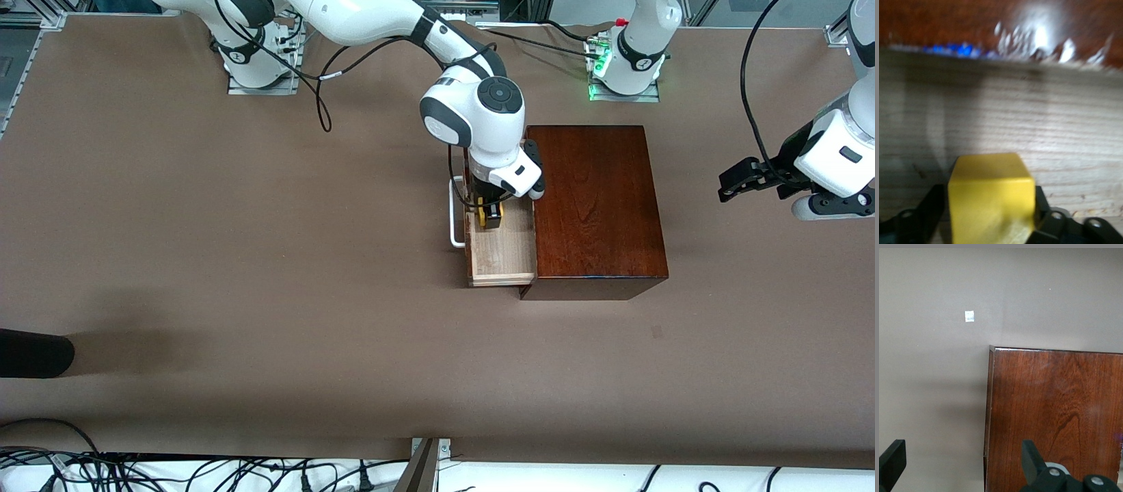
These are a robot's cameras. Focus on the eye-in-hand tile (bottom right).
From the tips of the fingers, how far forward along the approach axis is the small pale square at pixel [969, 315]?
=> 392 mm.
